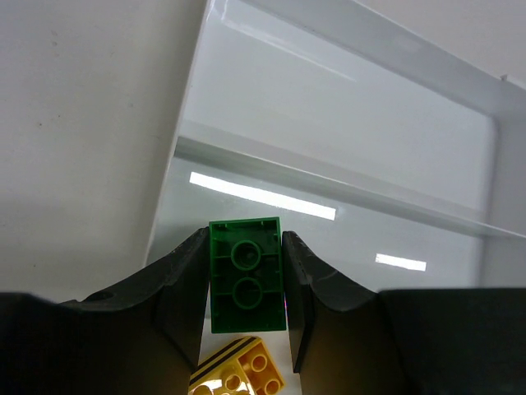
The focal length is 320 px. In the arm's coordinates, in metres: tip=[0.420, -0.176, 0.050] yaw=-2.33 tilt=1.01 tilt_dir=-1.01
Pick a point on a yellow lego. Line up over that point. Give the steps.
Yellow lego: pixel (243, 374)
Going straight down, the gripper lands at: (252, 237)
Offset right in the image ≈ 0.002 m
Offset up in the image ≈ -0.071 m
Image right, in the arm's axes = (cos(yaw), sin(yaw)) = (cos(-2.33), sin(-2.33)) = (-0.688, -0.725)
Image up, in the arm's axes = (-sin(yaw), cos(yaw)) = (0.725, -0.688)
Move = offset right × image right + offset up × image up = 0.002 × (-0.688, -0.725) + (-0.071) × (0.725, -0.688) = (-0.053, 0.047) m
New position = tip + move = (0.420, -0.176) + (-0.053, 0.047) = (0.367, -0.129) m
Length of the move = √((-0.053)² + 0.047²) = 0.071 m
Already lined up (within 0.02 m)? 0.071 ≥ 0.02, so no
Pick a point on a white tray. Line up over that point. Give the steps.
White tray: pixel (329, 178)
Going straight down, the gripper lands at: (252, 237)
Offset right in the image ≈ 0.065 m
Offset up in the image ≈ 0.036 m
Image right, in the arm's axes = (cos(yaw), sin(yaw)) = (cos(-2.33), sin(-2.33)) = (-0.688, -0.725)
Image up, in the arm's axes = (-sin(yaw), cos(yaw)) = (0.725, -0.688)
Move = offset right × image right + offset up × image up = 0.065 × (-0.688, -0.725) + 0.036 × (0.725, -0.688) = (-0.019, -0.072) m
New position = tip + move = (0.420, -0.176) + (-0.019, -0.072) = (0.401, -0.248) m
Length of the move = √((-0.019)² + (-0.072)²) = 0.074 m
Already lined up (within 0.02 m)? 0.074 ≥ 0.02, so no
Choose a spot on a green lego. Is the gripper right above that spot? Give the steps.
Green lego: pixel (246, 276)
Going straight down, the gripper lands at: (252, 237)
Offset right in the image ≈ -0.005 m
Offset up in the image ≈ -0.016 m
Image right, in the arm's axes = (cos(yaw), sin(yaw)) = (cos(-2.33), sin(-2.33)) = (-0.688, -0.725)
Image up, in the arm's axes = (-sin(yaw), cos(yaw)) = (0.725, -0.688)
Move = offset right × image right + offset up × image up = -0.005 × (-0.688, -0.725) + (-0.016) × (0.725, -0.688) = (-0.008, 0.015) m
New position = tip + move = (0.420, -0.176) + (-0.008, 0.015) = (0.412, -0.161) m
Length of the move = √((-0.008)² + 0.015²) = 0.017 m
Lined up (within 0.02 m)? 0.017 < 0.02, so yes
